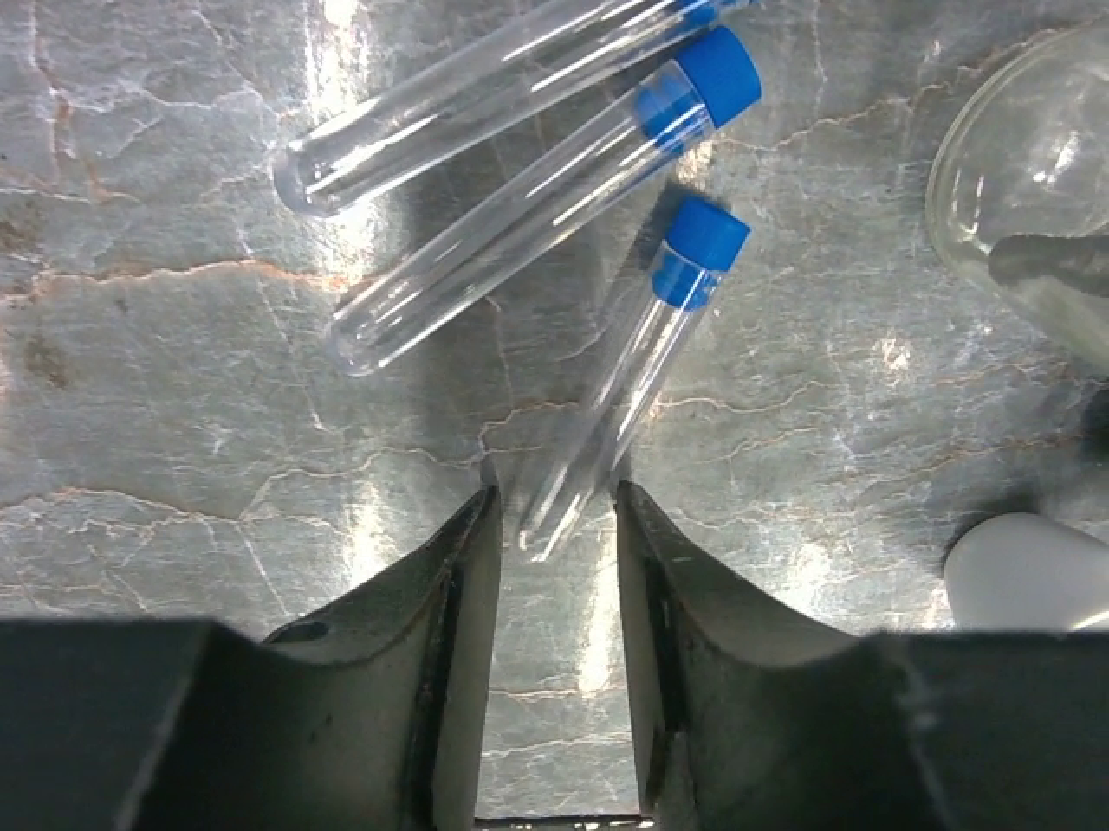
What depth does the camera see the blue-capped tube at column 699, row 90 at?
About 0.102 m from the camera.
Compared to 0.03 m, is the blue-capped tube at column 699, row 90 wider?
No
